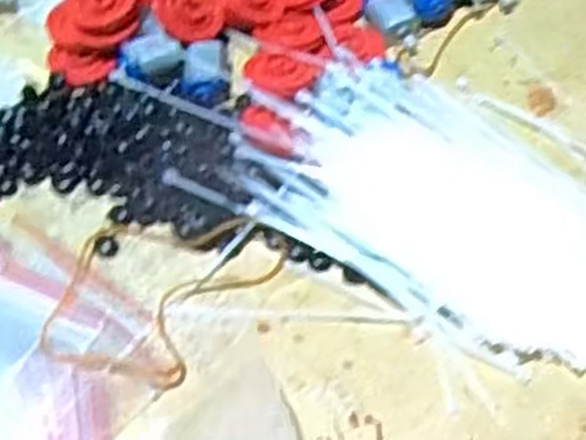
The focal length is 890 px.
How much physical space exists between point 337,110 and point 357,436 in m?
0.134

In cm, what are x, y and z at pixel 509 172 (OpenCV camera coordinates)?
(9.1, -2.0, 37.0)

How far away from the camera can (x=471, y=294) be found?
33.7cm

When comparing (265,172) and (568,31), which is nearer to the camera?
(265,172)

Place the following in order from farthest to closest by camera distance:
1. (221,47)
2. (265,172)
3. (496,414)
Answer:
(221,47) → (265,172) → (496,414)

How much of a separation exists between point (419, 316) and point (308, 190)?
0.215 feet

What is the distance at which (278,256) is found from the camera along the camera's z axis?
1.163 ft

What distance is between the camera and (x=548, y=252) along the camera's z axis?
0.348m

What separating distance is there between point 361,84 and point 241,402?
14.2 cm

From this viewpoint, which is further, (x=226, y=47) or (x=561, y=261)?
(x=226, y=47)

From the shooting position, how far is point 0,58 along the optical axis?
40.9 cm

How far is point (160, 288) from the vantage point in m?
0.350

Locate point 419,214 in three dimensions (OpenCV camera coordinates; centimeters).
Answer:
(5.1, -0.2, 35.4)

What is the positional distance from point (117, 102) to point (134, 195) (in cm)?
4.5

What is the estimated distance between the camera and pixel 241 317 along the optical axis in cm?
34.3

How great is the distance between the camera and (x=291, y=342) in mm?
337

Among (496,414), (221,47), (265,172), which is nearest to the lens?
(496,414)

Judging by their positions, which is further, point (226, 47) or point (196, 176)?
point (226, 47)

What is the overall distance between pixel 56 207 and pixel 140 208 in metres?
0.038

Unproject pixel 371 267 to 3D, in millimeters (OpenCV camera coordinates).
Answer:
(30, 18, 342)

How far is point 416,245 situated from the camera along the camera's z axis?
13.63 inches

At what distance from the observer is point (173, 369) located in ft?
1.092

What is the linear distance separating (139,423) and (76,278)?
65 mm
